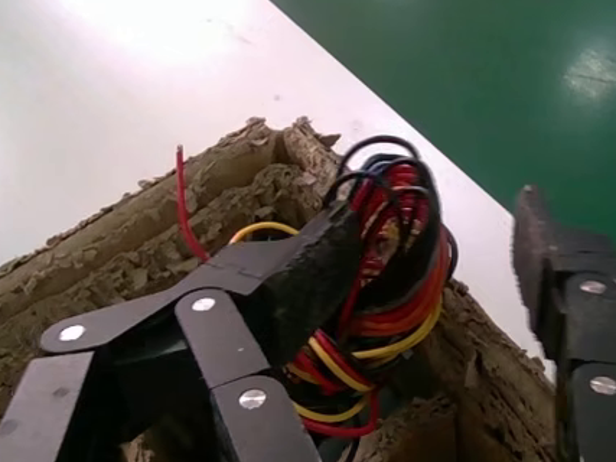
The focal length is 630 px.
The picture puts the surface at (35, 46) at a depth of 74.3 cm.
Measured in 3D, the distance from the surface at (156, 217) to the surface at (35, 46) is 62.4 cm.
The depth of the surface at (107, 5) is 75.1 cm.
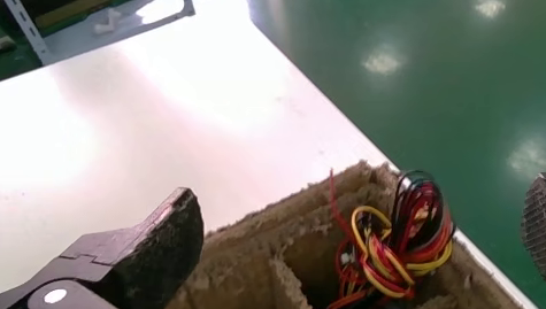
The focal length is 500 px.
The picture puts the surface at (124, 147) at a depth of 86.2 cm.
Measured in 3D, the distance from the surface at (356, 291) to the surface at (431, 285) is 5.8 cm.
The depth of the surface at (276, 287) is 34.4 cm.
